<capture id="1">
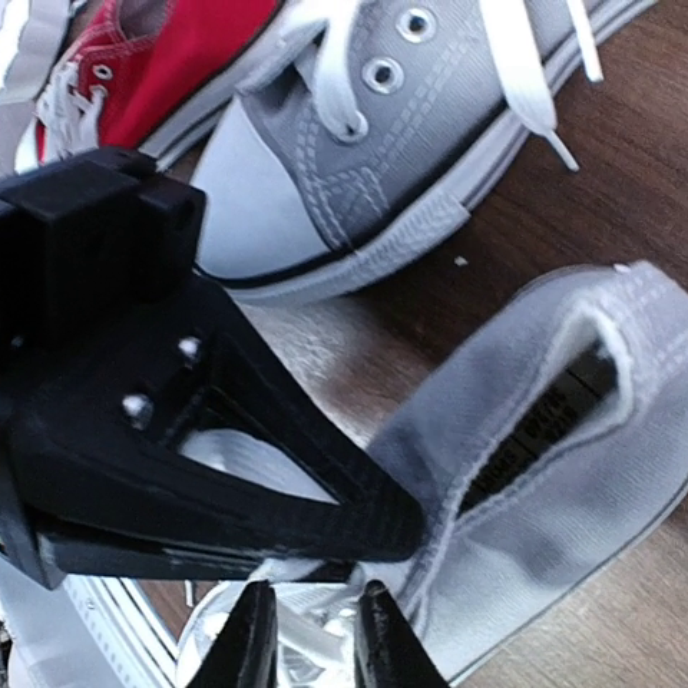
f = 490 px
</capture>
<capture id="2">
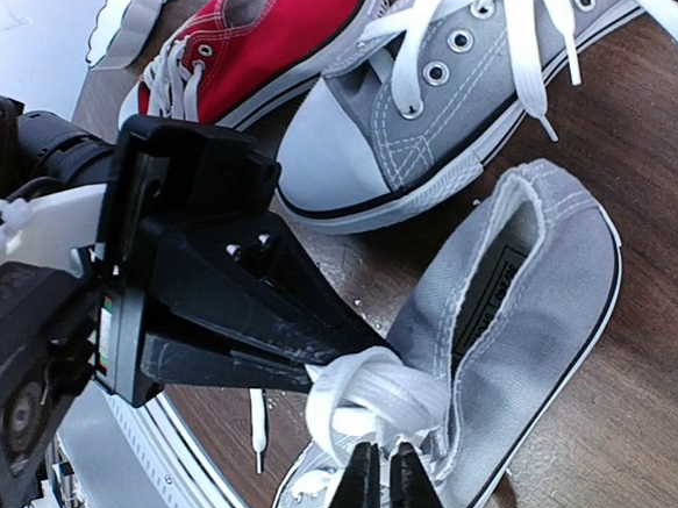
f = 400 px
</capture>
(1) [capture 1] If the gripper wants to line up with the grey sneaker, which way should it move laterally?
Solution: right
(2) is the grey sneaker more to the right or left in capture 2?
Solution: right
